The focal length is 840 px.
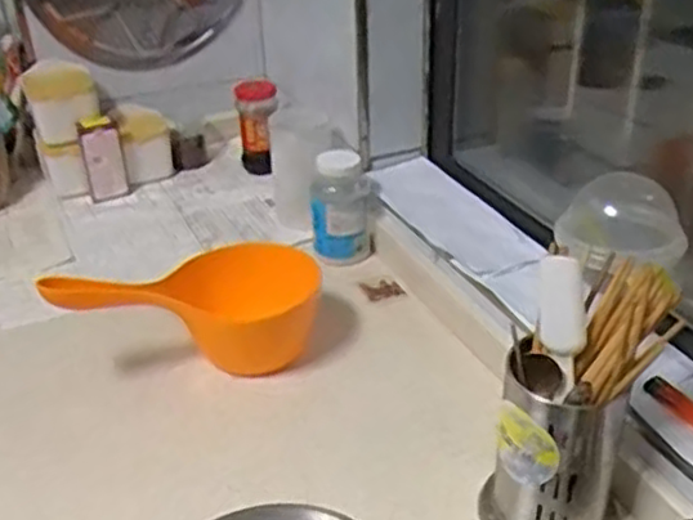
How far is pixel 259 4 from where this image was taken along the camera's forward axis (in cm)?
149.6

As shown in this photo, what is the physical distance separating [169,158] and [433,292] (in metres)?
0.545

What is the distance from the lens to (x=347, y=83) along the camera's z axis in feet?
3.886

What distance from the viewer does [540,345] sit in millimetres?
688

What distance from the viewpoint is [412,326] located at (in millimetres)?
991

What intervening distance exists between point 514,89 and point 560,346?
609 millimetres

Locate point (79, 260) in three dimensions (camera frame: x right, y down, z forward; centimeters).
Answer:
(-35.7, 0.2, 115.1)

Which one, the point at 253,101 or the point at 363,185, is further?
the point at 253,101

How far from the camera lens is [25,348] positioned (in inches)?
39.43

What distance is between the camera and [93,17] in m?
1.367

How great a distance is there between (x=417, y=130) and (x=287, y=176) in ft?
0.667

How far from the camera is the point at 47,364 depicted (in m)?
0.989

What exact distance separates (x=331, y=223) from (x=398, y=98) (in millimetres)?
221

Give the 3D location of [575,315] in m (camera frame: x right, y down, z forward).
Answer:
(0.182, 0.045, 0.664)

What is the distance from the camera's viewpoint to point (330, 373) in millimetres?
931

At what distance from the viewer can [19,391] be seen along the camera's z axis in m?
0.970

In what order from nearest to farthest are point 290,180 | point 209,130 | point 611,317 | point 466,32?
point 611,317, point 466,32, point 290,180, point 209,130

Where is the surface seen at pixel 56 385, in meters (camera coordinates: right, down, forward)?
(-0.327, 0.142, 0.965)

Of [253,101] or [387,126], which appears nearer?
[387,126]

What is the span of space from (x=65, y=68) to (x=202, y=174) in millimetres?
264

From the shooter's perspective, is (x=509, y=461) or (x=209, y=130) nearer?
(x=509, y=461)

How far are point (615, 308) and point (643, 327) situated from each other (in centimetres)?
4.8

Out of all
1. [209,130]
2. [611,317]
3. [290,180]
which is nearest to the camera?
[611,317]
